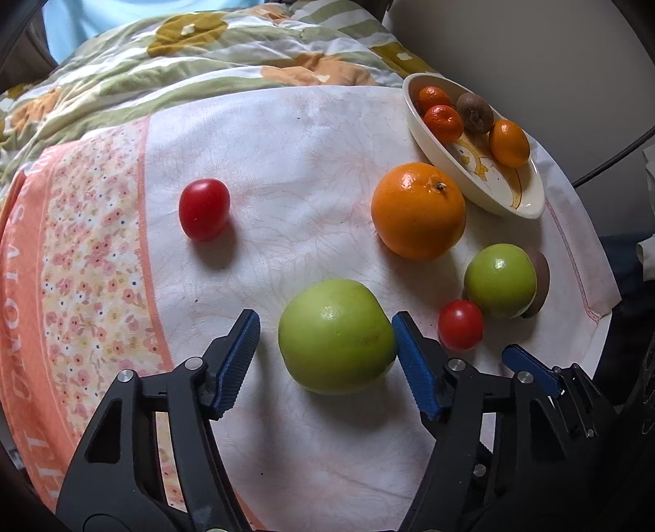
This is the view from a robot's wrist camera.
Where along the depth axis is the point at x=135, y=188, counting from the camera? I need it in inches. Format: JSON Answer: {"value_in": 5.2}
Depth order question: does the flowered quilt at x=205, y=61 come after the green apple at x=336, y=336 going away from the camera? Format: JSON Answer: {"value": true}
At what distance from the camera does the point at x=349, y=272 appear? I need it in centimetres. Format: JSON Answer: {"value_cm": 14.8}
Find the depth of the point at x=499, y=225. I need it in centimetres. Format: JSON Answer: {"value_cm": 20.1}
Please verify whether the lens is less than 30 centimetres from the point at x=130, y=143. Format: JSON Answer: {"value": true}
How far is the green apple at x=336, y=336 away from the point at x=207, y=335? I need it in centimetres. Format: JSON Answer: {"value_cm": 7.3}
